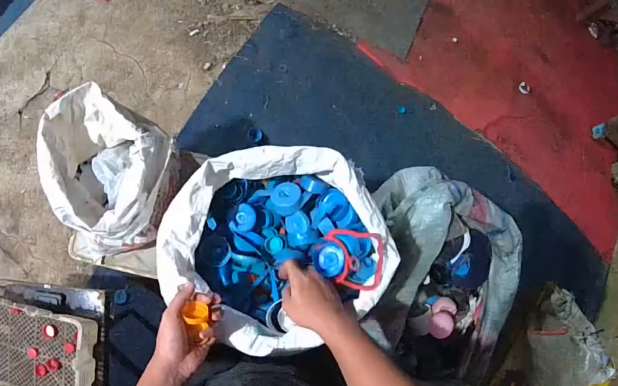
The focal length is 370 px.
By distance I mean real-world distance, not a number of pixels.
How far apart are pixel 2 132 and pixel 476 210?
6.199 feet

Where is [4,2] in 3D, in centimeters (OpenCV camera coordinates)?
(-157.1, -112.5, 130.7)

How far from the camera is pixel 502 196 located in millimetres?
1581

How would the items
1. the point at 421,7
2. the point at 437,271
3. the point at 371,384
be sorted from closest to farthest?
1. the point at 371,384
2. the point at 437,271
3. the point at 421,7

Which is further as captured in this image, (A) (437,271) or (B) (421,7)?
(B) (421,7)

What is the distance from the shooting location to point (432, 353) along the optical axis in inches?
31.67

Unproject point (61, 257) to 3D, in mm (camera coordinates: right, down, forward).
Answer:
(-991, 247, 1237)

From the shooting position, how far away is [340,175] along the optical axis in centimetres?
60.0

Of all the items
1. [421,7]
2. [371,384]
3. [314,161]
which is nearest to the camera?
[371,384]

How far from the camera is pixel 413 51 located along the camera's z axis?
1759mm

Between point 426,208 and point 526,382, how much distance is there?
2.428ft

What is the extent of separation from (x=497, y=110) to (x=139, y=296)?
6.377 feet

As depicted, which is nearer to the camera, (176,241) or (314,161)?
(176,241)

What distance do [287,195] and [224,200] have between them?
10.9 centimetres

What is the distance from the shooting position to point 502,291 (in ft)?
2.680

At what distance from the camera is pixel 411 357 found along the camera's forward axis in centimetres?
79.3

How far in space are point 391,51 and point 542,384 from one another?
1540mm

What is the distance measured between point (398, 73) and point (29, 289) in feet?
5.699

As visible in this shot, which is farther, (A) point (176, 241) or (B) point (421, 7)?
(B) point (421, 7)

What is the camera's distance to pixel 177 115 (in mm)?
1439

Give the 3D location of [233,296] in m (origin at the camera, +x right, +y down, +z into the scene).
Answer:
(-0.126, 0.176, 0.607)

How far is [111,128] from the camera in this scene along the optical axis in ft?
2.282

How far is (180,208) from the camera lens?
54.8 cm
